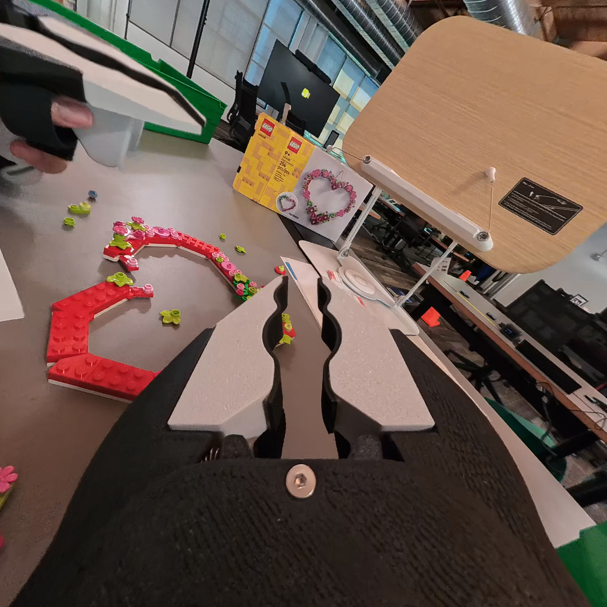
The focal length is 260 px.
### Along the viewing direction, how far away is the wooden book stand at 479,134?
approx. 33.6 cm

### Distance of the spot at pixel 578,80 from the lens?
approx. 29.7 cm

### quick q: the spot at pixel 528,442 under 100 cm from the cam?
no

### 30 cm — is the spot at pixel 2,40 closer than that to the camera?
yes

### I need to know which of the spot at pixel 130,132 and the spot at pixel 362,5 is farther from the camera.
the spot at pixel 362,5

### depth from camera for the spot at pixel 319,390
approx. 22.4 cm

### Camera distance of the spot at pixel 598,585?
approx. 13.7 cm

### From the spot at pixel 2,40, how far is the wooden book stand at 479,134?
approx. 44.0 cm

